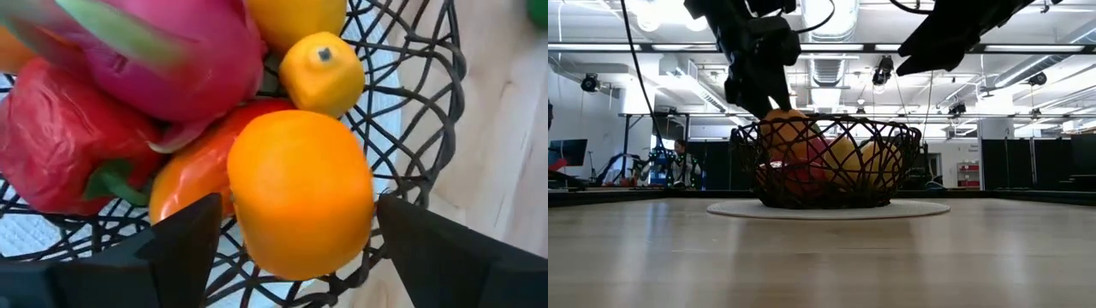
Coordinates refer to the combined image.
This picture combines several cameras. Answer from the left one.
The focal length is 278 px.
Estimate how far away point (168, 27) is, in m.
0.119
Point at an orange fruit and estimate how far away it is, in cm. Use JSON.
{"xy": [299, 193], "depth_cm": 10.2}
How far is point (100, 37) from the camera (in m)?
0.100
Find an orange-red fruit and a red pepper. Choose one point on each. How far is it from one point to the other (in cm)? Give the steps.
Orange-red fruit: at (185, 193), depth ~ 15.7 cm
Red pepper: at (59, 146), depth ~ 13.1 cm
Offset across the image ~ 5.8 cm
Depth offset = 15.7 - 13.1 = 2.6 cm
Distance = sqrt(offset across the image**2 + depth offset**2) = sqrt(5.8**2 + 2.6**2) = 6.4 cm
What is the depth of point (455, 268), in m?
0.067
